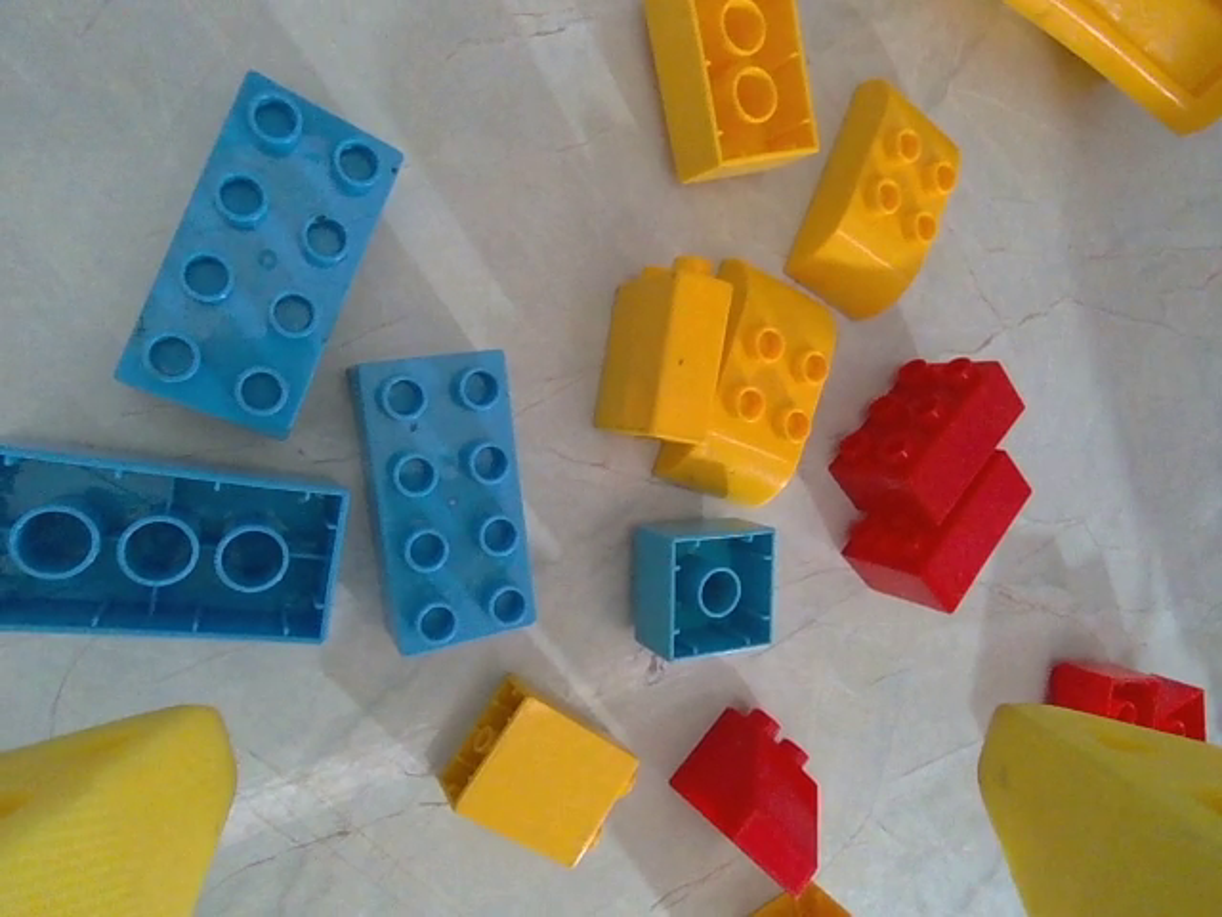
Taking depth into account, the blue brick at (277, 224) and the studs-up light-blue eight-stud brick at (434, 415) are 5 centimeters apart.
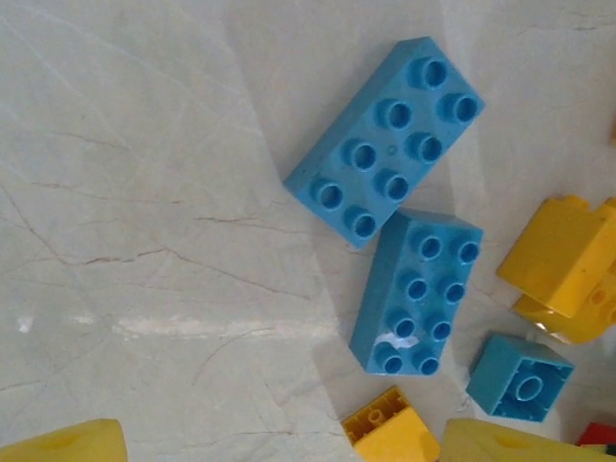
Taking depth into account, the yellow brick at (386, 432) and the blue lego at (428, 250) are 9 centimeters apart.
